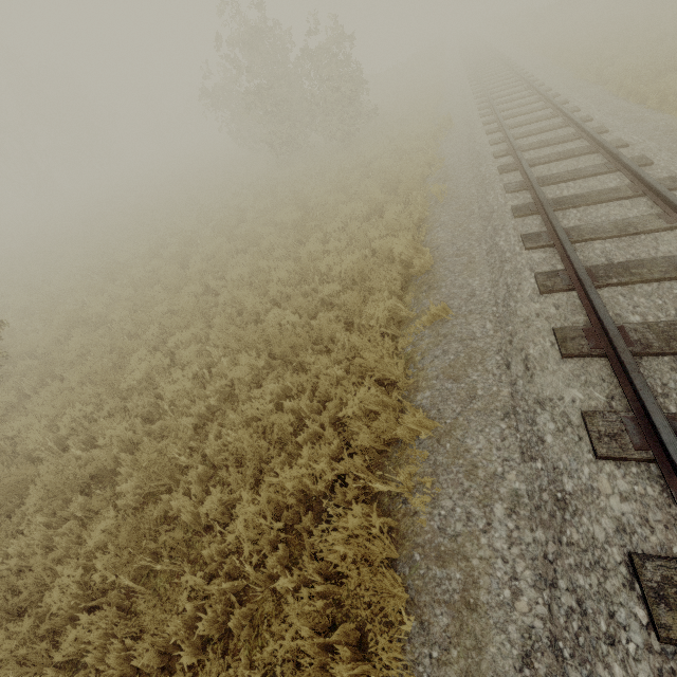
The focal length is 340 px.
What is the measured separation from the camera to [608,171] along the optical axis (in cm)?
659

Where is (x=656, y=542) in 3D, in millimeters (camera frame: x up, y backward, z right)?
(-1471, -2445, 2296)

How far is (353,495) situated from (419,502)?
744 millimetres

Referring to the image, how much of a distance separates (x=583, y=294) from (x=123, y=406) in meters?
7.66

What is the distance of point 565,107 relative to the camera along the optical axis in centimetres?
1048

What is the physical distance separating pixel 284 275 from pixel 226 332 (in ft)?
6.72

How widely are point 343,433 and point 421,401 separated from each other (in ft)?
3.88

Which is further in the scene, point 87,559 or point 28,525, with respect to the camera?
point 28,525

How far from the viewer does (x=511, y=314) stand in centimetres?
466

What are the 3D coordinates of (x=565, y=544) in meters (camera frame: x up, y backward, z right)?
(-1.60, -2.63, 1.77)

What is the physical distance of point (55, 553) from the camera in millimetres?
4309

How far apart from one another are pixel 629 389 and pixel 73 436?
8025mm

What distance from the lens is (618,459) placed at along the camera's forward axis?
9.48ft

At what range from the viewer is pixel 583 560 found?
252 centimetres

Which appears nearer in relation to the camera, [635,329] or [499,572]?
[499,572]

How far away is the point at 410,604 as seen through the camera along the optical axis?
2.79 m

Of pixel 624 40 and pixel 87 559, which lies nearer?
pixel 87 559

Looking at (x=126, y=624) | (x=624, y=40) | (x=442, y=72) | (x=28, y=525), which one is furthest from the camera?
(x=442, y=72)

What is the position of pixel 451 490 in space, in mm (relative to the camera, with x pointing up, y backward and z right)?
(-1466, -3270, 1088)

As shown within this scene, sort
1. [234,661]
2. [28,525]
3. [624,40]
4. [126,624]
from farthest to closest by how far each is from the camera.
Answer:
[624,40]
[28,525]
[126,624]
[234,661]

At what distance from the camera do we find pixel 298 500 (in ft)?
13.1

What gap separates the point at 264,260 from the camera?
8.49 meters
